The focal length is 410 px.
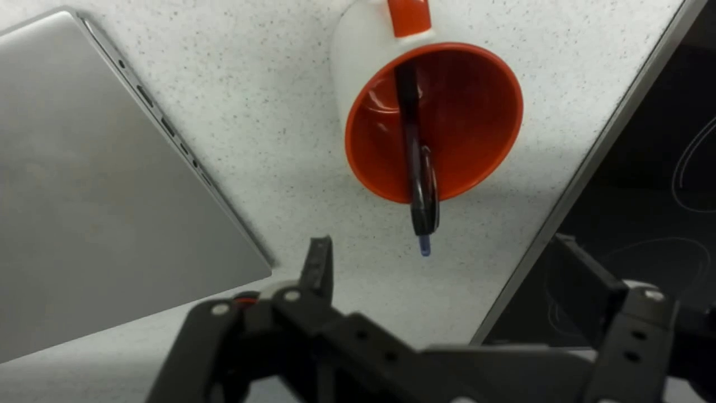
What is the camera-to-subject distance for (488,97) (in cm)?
20.1

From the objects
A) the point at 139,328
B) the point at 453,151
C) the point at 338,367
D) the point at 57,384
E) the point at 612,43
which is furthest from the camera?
the point at 57,384

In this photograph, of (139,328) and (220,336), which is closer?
(220,336)

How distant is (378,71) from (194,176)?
0.17 m

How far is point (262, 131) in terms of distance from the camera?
0.29m

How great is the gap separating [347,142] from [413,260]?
0.774 ft

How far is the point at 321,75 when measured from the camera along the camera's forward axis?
267 millimetres

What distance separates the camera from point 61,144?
25.4cm

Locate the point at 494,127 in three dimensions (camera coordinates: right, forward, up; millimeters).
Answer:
(66, 200, 37)

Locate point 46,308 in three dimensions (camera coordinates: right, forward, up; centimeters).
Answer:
(-26.9, 35.3, -9.1)

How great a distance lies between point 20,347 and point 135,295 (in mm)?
144

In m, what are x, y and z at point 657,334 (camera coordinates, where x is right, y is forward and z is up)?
(0.066, 0.091, -0.029)

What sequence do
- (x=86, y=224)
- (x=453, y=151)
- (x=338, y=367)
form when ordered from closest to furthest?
(x=338, y=367), (x=453, y=151), (x=86, y=224)

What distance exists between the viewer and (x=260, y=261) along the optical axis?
0.35 metres

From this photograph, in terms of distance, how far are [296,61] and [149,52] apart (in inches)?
3.43

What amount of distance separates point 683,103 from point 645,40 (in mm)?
64

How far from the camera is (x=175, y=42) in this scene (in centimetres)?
24.3

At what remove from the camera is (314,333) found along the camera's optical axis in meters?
0.10

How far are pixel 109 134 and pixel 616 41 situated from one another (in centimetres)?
33.2

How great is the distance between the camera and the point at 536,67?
27.9 centimetres

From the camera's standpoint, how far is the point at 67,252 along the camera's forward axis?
313 millimetres

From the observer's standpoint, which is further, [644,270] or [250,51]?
[644,270]

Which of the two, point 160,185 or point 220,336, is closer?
point 220,336
